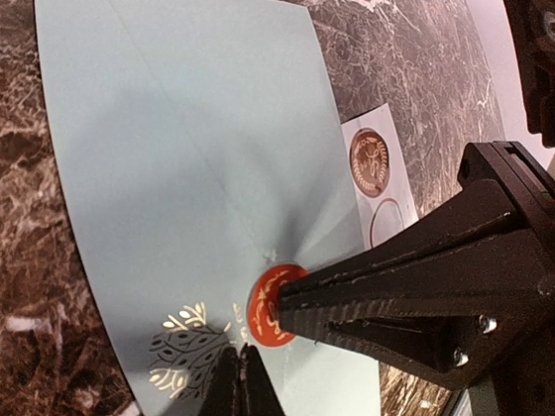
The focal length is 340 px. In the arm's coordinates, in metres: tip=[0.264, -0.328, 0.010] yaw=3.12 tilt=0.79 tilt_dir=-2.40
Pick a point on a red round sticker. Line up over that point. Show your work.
Red round sticker: pixel (266, 331)
Where the gripper would land: (230, 354)
Offset right in the picture ≈ 0.014 m
Offset up in the picture ≈ 0.005 m
Picture right, in the arm's axes = (cos(yaw), sin(yaw)) = (cos(3.12), sin(3.12)) = (-1.000, 0.022)
Picture up, in the arm's axes = (-sin(yaw), cos(yaw)) = (-0.022, -1.000)
Move = offset right * picture right + offset up * picture up = 0.014 * (-1.000, 0.022) + 0.005 * (-0.022, -1.000) = (-0.014, -0.005) m
Goal = tip + move = (0.264, -0.328) + (-0.014, -0.005) = (0.250, -0.333) m
Distance to move = sqrt((-0.014)^2 + (-0.005)^2) = 0.015 m
Lined up before the move (within 0.02 m)? 0.015 < 0.02, so yes
